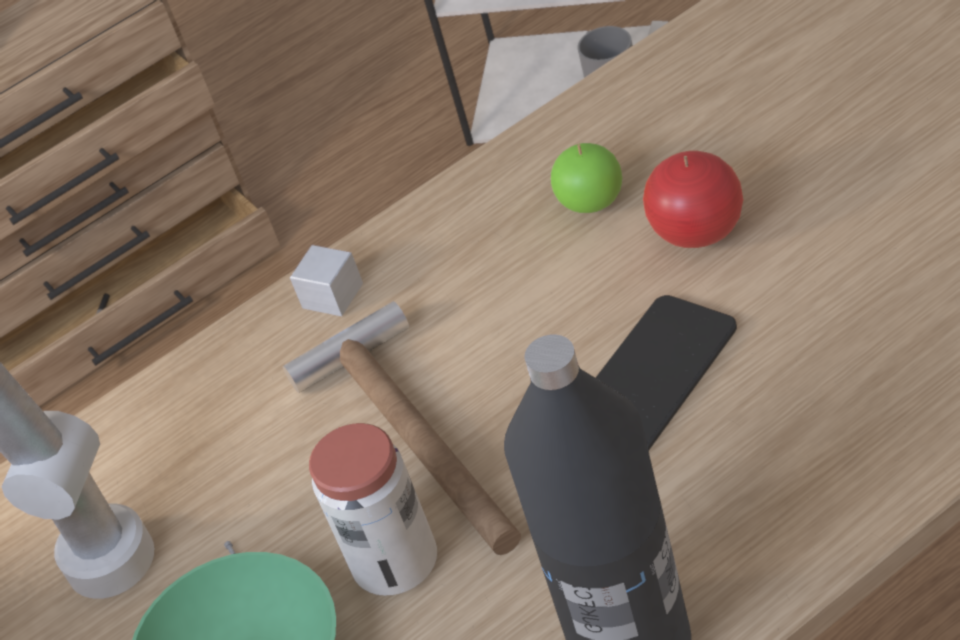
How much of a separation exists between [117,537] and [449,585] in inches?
10.53

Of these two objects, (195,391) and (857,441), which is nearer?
(857,441)

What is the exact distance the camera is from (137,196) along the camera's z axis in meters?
2.62

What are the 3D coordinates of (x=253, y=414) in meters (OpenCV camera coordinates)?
(-0.192, 0.080, 1.520)

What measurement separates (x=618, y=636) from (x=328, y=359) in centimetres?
42.0

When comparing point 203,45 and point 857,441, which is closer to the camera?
point 857,441

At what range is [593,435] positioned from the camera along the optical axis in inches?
42.67

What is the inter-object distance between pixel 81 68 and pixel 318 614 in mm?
1314

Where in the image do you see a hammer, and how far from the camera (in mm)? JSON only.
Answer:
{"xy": [403, 417], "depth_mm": 1446}

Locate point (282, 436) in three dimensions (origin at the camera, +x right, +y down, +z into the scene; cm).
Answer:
(-16.4, 9.7, 149.5)

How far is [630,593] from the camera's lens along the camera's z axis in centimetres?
117.4

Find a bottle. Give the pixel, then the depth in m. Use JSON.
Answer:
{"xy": [592, 503], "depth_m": 1.102}

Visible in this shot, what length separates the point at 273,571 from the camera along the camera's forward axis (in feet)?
4.45

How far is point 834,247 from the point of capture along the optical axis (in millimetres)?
1506

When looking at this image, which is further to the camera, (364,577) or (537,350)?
(364,577)

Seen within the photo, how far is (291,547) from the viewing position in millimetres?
1412

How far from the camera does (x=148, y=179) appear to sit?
260.4 cm

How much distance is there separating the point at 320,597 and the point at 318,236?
4.767 ft

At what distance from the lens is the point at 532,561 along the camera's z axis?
1353mm
